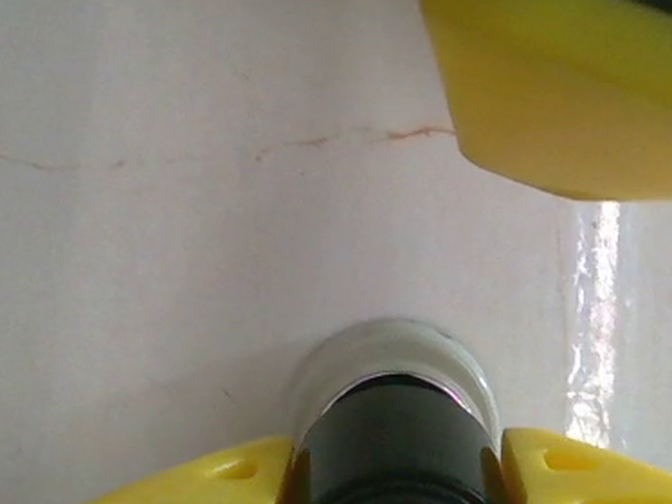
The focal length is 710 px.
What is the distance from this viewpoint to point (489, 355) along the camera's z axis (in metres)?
0.130

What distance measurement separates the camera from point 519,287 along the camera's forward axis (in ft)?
0.425

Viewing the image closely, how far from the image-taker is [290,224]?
0.417 ft

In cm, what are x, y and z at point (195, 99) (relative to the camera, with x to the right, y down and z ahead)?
(-2.5, -2.7, 12.6)

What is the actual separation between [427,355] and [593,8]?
0.091m

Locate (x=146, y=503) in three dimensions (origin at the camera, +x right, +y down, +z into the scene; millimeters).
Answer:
(-19, 25, 75)

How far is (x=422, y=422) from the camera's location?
0.277 ft

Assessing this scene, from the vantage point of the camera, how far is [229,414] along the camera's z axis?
128mm

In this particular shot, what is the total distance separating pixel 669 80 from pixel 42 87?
0.112 m

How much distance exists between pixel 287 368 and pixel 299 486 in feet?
0.161

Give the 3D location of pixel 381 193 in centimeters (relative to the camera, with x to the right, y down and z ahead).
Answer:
(0.8, -1.1, 12.8)

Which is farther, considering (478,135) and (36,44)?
(36,44)

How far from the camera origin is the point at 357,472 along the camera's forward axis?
0.076 m

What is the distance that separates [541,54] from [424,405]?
0.187 feet

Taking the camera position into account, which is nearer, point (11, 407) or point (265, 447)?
point (265, 447)

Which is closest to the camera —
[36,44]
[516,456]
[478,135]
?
[478,135]

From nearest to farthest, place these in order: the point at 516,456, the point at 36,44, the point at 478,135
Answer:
the point at 478,135 < the point at 516,456 < the point at 36,44

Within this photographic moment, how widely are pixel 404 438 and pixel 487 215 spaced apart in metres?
0.059

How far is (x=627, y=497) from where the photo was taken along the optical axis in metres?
0.071

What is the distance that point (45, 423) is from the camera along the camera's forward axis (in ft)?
0.414

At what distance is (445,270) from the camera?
129mm

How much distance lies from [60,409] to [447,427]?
7.3 cm

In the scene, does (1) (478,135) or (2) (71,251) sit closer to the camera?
(1) (478,135)
